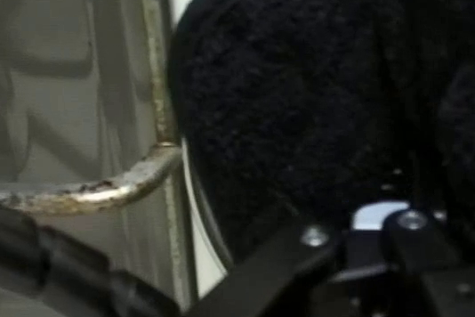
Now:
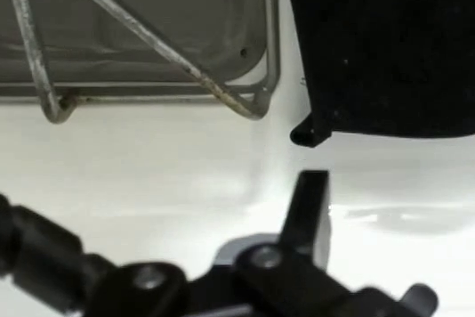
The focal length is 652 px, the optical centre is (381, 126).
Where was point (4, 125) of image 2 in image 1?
out of view
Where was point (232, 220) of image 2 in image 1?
out of view
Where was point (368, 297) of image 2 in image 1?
on the gripper
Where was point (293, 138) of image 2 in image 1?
out of view
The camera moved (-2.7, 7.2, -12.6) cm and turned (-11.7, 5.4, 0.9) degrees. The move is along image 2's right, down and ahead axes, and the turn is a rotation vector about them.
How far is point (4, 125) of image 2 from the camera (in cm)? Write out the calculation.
In image 1: out of view, so can't triangulate
Depth ≈ 36.0 cm
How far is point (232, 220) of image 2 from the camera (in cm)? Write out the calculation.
In image 1: out of view, so can't triangulate
Depth ≈ 41.4 cm
